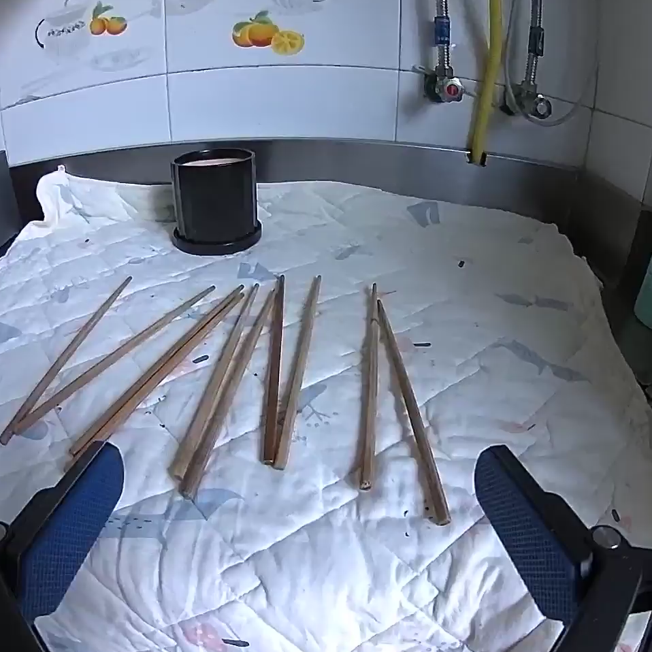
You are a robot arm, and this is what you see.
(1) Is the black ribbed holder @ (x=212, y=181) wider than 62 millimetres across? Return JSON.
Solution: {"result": true}
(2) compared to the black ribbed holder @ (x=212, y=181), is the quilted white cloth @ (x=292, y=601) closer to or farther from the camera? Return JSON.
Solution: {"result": "closer"}
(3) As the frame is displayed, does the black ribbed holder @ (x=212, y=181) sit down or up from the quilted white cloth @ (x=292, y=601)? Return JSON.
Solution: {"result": "up"}
